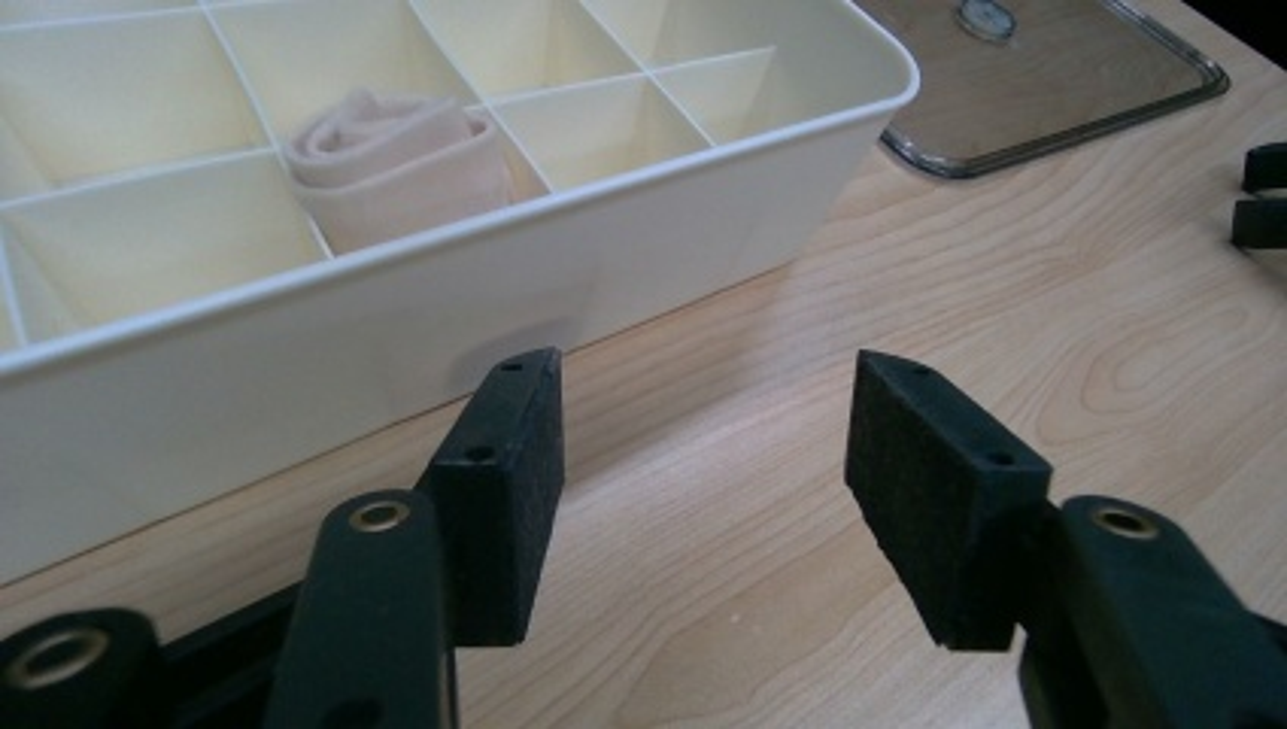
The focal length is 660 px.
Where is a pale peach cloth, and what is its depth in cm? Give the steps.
Location: (396, 159)
Opposite edges: (294, 188), (492, 129)
Span in the image = √((492 - 294)² + (188 - 129)²) = 207 px
Real span ≈ 4.7 cm
Distance from the camera = focal length × real span / span in the image = 660 × 4.7 / 207 = 15.0 cm
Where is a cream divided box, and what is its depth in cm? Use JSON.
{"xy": [217, 347], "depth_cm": 11.6}
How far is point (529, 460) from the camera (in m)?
0.084
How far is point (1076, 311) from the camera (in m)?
0.271
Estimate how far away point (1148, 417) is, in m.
0.247
